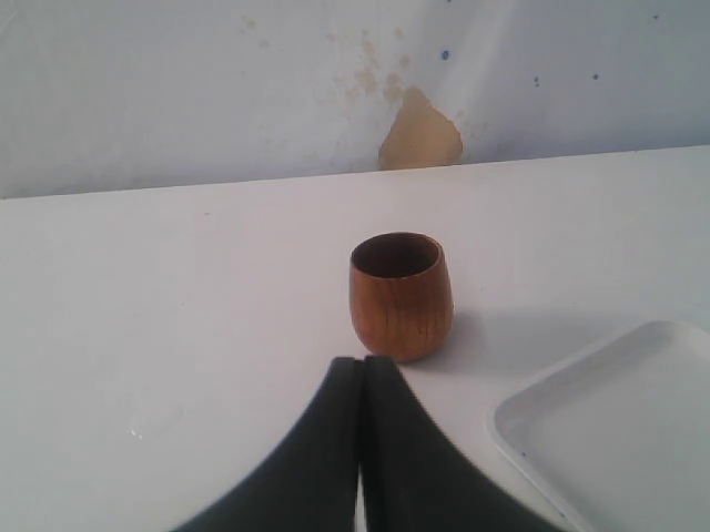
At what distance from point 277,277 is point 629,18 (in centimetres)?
48.0

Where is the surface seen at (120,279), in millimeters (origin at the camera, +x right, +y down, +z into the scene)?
(-236, 39, 558)

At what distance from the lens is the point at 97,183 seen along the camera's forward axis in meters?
0.797

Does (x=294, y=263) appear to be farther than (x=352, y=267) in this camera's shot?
Yes

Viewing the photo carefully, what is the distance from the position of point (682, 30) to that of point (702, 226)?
249 millimetres

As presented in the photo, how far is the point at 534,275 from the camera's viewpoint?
47.5cm

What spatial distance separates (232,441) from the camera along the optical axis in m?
0.355

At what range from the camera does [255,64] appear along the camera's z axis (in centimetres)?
68.0

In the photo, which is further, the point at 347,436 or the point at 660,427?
the point at 660,427

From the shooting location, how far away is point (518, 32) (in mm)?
630

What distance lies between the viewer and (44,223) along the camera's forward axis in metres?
0.713

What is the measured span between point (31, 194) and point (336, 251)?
21.09 inches

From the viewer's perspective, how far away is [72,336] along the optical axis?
1.581 feet

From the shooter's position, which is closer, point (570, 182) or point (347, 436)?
point (347, 436)

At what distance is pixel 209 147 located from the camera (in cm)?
74.7

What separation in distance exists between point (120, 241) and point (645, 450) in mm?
557

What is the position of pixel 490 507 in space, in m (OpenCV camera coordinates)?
(0.016, 0.031, 0.065)

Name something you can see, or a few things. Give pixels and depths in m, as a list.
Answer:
- wooden cup [401,295]: 0.359 m
